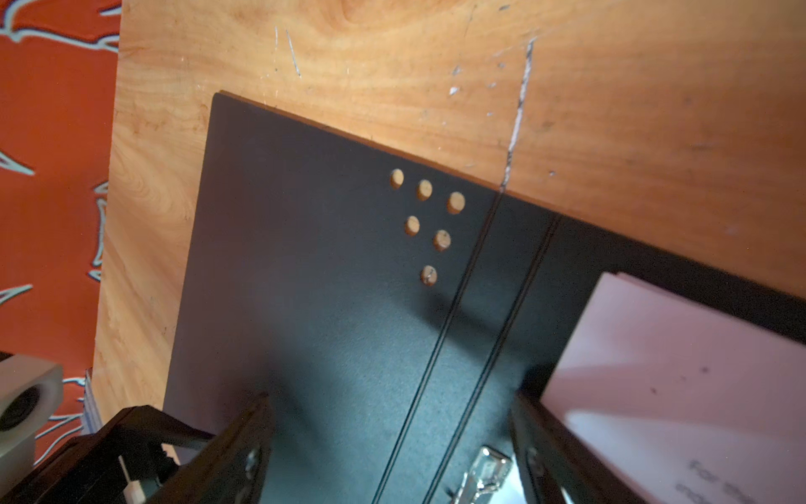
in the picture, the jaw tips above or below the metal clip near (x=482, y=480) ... above
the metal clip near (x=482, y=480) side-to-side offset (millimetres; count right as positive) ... +34
